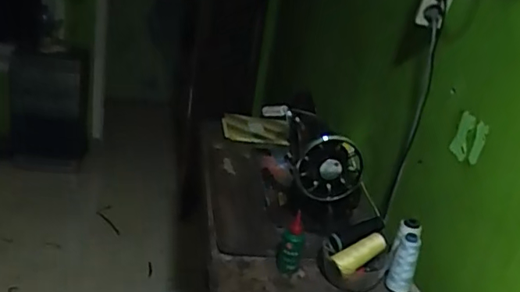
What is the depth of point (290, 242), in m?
0.933
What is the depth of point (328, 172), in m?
0.990
